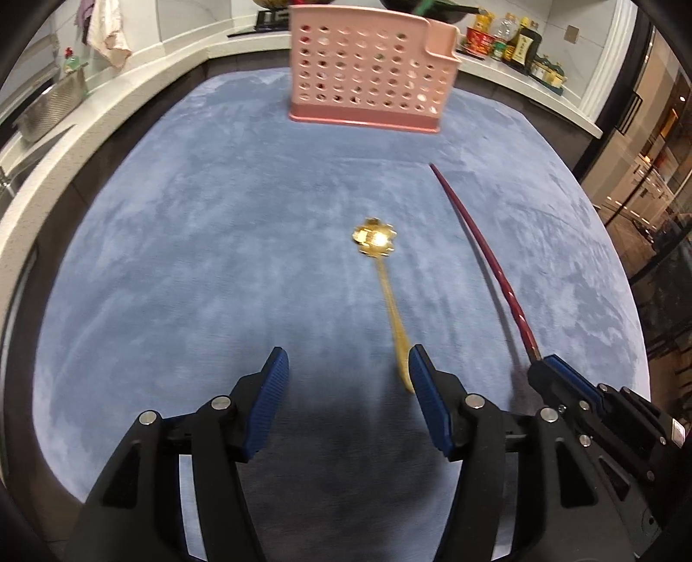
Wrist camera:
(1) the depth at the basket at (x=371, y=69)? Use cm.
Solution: 20.9 cm
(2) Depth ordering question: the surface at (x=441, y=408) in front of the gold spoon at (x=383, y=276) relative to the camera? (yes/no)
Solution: Yes
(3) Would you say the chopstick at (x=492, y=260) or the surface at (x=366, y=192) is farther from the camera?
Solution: The surface at (x=366, y=192)
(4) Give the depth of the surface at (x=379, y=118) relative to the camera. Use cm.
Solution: 26.3 cm
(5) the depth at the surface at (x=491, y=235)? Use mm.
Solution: 204 mm
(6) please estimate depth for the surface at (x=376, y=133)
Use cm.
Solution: 26.4 cm
